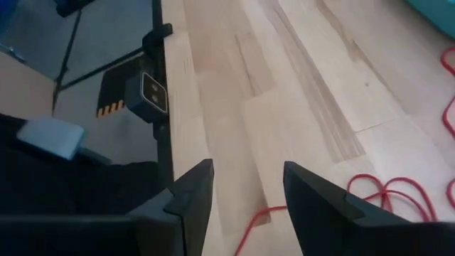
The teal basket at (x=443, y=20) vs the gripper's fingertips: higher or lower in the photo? higher
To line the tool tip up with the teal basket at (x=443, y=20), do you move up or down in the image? up
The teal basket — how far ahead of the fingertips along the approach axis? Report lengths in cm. 13.1 centimetres
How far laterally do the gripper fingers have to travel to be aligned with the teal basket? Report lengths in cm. 18.1 centimetres right
